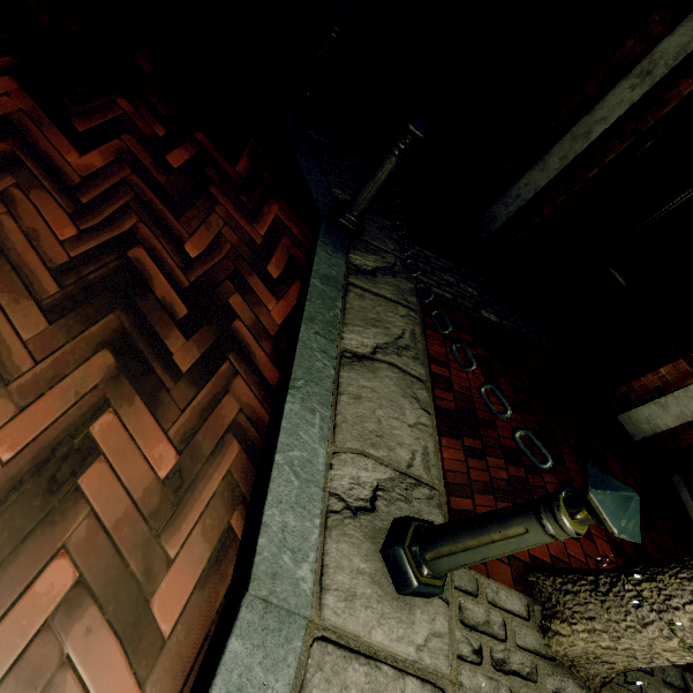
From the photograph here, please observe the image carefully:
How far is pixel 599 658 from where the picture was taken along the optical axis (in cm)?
165

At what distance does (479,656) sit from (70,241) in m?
2.49

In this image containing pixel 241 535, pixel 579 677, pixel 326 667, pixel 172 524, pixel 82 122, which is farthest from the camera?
pixel 82 122

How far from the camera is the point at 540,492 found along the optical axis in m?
2.43

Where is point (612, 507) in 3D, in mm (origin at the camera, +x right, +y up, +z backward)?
(683, -413, -940)

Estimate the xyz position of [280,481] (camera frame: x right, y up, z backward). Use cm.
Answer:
(-25, -51, -141)

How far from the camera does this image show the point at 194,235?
2.15 metres

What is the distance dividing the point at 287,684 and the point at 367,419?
104 cm

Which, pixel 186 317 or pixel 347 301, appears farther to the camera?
pixel 347 301

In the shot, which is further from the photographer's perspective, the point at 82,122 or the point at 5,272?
the point at 82,122

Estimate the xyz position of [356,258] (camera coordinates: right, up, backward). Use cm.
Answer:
(8, 65, -274)

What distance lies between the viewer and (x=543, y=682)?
1593mm

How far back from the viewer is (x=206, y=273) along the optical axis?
6.70 ft

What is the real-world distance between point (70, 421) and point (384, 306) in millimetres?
1859

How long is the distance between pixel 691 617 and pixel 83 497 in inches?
88.6

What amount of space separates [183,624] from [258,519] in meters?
0.36

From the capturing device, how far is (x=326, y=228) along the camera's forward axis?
271cm

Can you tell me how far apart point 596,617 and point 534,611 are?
27 centimetres

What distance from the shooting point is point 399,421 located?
2.00 meters

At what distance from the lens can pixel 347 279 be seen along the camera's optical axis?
2.51 metres

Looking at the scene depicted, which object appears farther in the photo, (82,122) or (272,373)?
(82,122)

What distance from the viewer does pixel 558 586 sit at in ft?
5.91

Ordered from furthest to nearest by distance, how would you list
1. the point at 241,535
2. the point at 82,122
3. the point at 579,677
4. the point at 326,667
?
the point at 82,122
the point at 579,677
the point at 241,535
the point at 326,667
